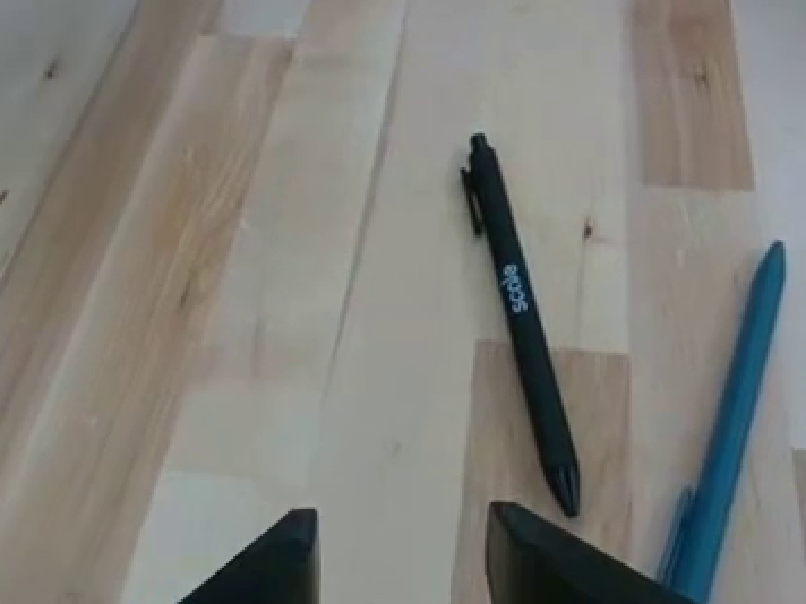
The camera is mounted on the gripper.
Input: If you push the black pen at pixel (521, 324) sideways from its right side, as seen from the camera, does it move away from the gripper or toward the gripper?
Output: Toward the gripper.
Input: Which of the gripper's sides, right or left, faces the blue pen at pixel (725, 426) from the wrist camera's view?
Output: Right.
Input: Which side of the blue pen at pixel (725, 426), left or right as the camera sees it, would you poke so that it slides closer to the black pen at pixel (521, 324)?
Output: Right.
